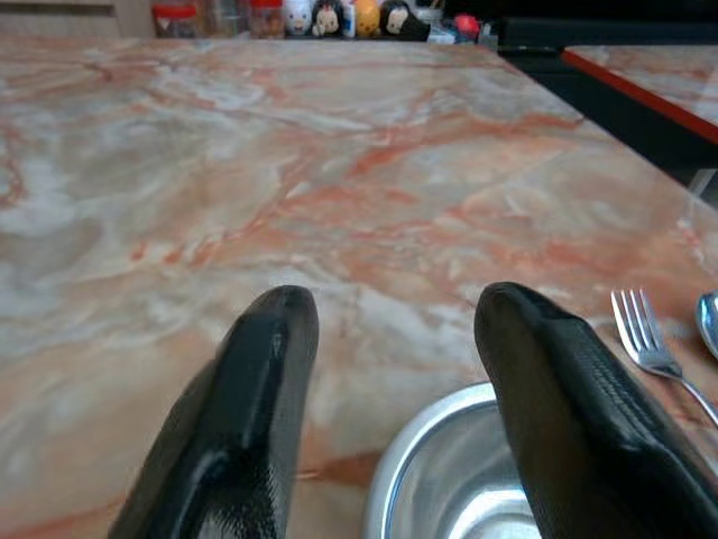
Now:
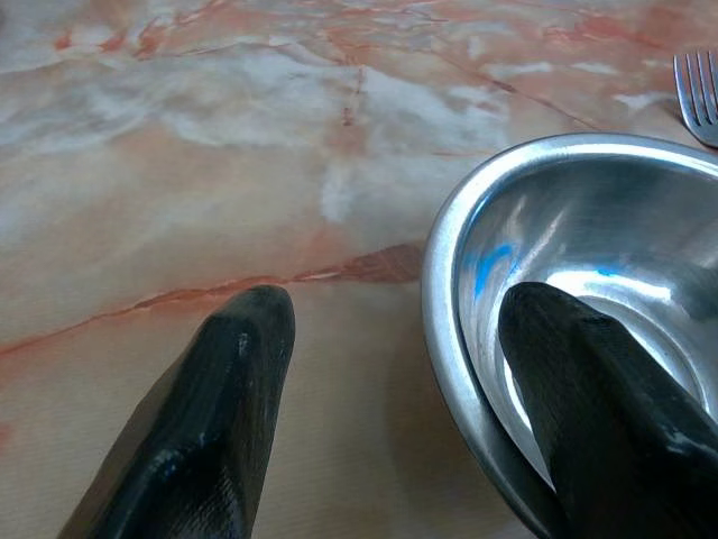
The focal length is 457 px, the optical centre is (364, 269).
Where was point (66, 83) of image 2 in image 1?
[134, 289]
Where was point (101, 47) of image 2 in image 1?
[164, 259]
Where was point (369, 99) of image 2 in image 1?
[362, 314]
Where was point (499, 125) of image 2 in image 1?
[466, 342]
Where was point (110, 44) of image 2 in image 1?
[171, 257]
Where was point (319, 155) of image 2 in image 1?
[316, 363]
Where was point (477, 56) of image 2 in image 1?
[455, 277]
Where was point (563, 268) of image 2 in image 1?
[500, 485]
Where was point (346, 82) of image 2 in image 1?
[345, 298]
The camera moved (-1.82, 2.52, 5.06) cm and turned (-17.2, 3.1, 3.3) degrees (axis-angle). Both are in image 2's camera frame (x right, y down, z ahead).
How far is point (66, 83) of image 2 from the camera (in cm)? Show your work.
Match in image 1: (134, 289)
Lens distortion: small
Corrected for the turn = (134, 289) rotated by (17.2, -3.1, -3.3) degrees = (92, 163)
Disparity in y = 163 - 83 = 80 px
Pixels from centre = 163 - 269 = -106 px
Depth = (focal length * move down - pixels from centre * move ahead) / disparity = (457 * 2.52 - (-106) * 5.06) / 80 = (1151.64 - (-536.36)) / 80 = 1688 / 80 = 21.1 cm
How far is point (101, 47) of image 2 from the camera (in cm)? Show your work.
Match in image 1: (164, 259)
Lens distortion: small
Corrected for the turn = (164, 259) rotated by (17.2, -3.1, -3.3) degrees = (118, 128)
Disparity in y = 128 - 47 = 81 px
Pixels from centre = 128 - 269 = -141 px
Depth = (focal length * move down - pixels from centre * move ahead) / disparity = (457 * 2.52 - (-141) * 5.06) / 81 = (1151.64 - (-713.46)) / 81 = 1865.1 / 81 = 23.0 cm
